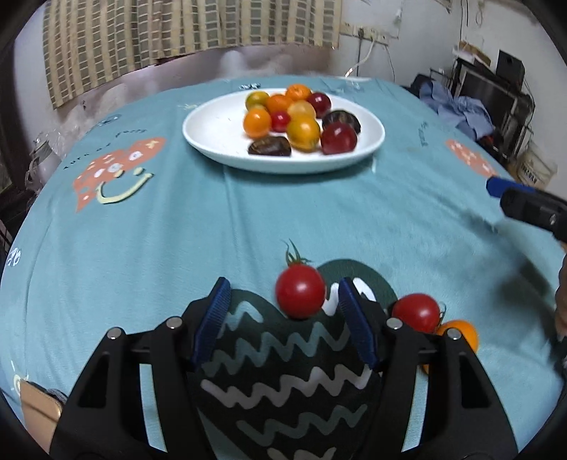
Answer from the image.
### Depth estimate for pixel (314,107), please.
0.287 m

### How much further from the lens than pixel (343,162) is pixel (212,114)?
0.098 m

### Looking at this photo, what's the depth of pixel (445,311)?
0.116 m

